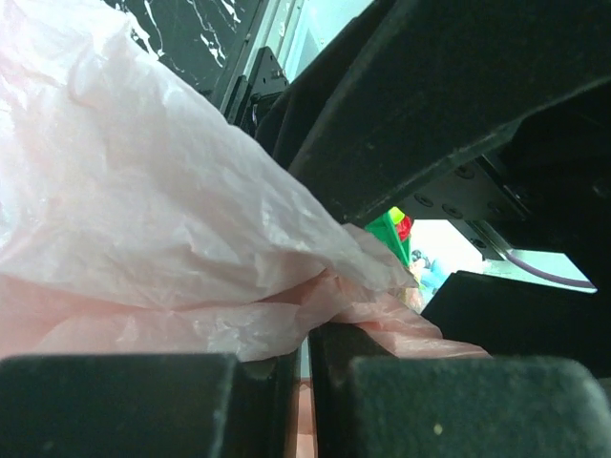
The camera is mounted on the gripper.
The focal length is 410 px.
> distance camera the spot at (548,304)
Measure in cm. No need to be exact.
11
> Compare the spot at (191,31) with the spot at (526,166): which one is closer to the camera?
spot at (526,166)
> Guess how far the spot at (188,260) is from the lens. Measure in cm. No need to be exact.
8
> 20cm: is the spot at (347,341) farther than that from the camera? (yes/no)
no
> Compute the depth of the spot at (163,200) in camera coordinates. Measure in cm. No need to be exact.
8
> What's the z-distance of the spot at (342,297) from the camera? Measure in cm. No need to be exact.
9
